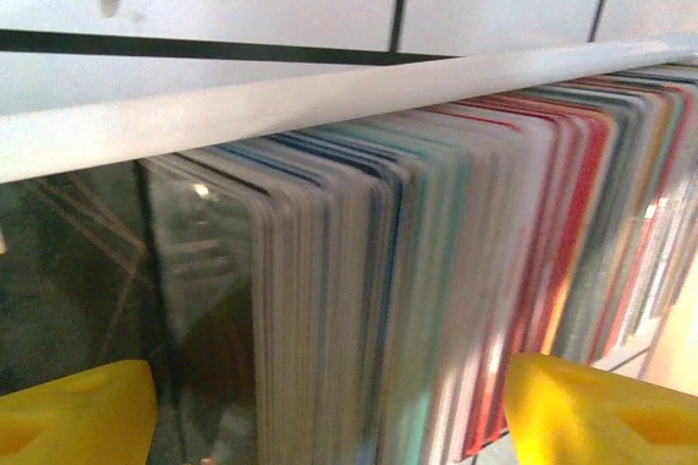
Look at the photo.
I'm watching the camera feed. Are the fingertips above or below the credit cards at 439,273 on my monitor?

below

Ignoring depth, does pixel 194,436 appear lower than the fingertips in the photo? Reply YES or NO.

YES

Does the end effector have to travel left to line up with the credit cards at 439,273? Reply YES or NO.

NO

